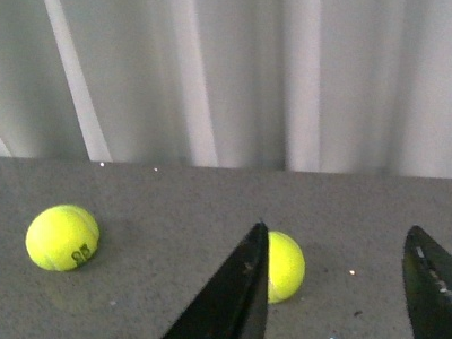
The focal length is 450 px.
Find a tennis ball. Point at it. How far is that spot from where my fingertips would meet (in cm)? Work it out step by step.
Where the fingertips would meet: pixel (326, 237), depth ~ 10.0 cm
Tennis ball: pixel (62, 235), depth ~ 45.5 cm
Forward = object depth - fingertip depth = 45.5 - 10.0 = 35.5 cm
Right of the fingertips ~ -24.0 cm
Down from the fingertips ~ 7.8 cm
Distance = sqrt(forward**2 + right**2 + down**2) = sqrt(35.5**2 + (-24.0)**2 + 7.8**2) = 43.6 cm
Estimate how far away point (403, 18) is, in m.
0.538
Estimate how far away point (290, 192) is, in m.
0.603
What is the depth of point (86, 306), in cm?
44.3
